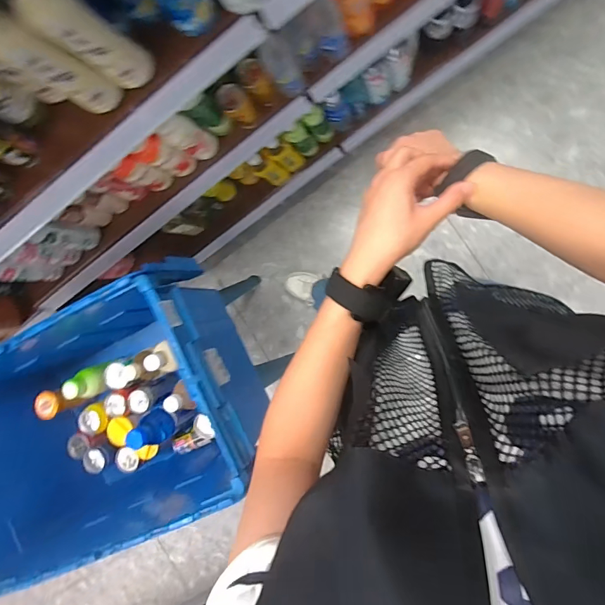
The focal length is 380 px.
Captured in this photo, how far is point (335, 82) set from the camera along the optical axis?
841 mm

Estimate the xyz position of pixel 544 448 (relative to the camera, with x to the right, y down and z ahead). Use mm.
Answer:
(127, 75, 195)

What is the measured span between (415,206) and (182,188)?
78.3 centimetres

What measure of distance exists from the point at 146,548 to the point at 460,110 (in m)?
1.943

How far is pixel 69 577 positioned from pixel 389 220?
2126mm

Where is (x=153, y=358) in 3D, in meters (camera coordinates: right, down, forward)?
(-0.275, 0.102, 0.759)

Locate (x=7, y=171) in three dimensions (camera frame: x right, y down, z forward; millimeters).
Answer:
(-472, -215, 650)

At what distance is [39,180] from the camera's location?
691 mm

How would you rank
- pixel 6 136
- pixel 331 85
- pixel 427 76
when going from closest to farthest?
1. pixel 6 136
2. pixel 331 85
3. pixel 427 76

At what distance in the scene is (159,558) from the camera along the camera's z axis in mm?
1588

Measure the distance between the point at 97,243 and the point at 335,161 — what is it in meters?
0.700

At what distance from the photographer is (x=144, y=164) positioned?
824mm

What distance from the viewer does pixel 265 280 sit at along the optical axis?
4.572 feet

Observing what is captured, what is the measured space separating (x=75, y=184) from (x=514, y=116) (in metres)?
1.167

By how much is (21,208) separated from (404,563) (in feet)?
2.675

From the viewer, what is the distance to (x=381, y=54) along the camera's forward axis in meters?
0.852

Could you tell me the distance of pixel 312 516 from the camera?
0.770ft

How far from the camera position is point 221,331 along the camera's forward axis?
0.907 metres

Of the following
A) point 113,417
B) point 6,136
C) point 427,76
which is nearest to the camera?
point 6,136

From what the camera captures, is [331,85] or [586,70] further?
[586,70]

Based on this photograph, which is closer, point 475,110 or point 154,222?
point 154,222

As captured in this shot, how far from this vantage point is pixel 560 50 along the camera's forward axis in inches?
40.36
